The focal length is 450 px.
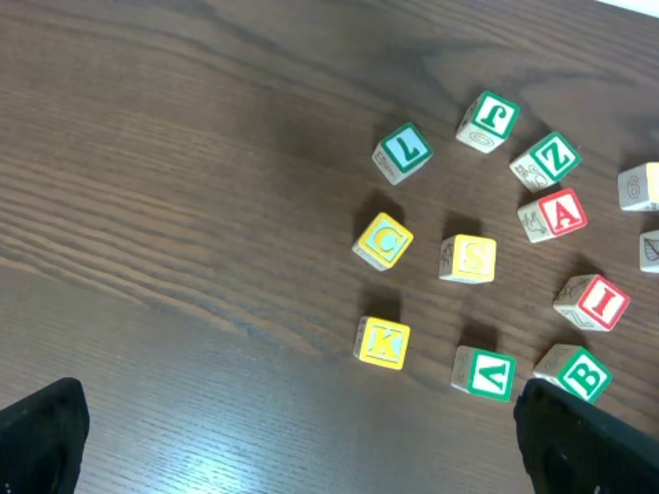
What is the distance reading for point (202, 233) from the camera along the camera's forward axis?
13.21 inches

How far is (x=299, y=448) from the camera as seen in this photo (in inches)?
12.61

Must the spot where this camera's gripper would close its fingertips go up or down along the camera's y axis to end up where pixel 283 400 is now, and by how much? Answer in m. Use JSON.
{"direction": "down", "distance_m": 0.078}

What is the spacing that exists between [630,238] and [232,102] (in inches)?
13.18

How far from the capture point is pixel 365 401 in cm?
33.0

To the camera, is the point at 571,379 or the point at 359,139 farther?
the point at 359,139

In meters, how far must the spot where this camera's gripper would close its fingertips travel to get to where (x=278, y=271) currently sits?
0.24

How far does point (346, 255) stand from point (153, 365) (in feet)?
0.54

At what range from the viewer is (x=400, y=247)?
318 mm

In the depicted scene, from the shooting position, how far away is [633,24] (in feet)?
1.30

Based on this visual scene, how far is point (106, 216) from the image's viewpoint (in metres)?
0.33

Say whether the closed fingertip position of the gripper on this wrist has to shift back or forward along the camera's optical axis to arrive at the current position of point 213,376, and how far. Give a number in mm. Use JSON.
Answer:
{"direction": "forward", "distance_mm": 226}

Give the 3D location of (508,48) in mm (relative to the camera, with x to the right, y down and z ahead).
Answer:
(149, -166, 383)

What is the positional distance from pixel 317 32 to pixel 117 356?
0.989 feet

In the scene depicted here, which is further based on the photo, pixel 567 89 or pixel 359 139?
pixel 567 89

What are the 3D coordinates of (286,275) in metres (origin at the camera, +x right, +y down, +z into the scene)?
(-0.033, 0.021, 0.337)

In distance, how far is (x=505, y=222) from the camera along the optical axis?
1.181 feet

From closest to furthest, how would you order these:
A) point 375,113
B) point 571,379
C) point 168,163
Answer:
1. point 571,379
2. point 168,163
3. point 375,113

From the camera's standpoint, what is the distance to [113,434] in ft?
1.01

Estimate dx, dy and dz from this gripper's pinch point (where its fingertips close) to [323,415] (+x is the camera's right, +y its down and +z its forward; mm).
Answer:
(3, 89, 230)

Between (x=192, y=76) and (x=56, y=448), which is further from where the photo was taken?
(x=192, y=76)

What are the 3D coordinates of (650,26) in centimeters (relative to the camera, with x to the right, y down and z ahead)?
(27.3, -18.8, 39.8)

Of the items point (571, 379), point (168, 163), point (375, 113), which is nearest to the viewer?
point (571, 379)

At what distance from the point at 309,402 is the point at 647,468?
28.3 cm

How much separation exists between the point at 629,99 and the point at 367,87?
0.721 feet

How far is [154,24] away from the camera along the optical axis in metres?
0.36

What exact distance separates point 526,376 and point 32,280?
1.241ft
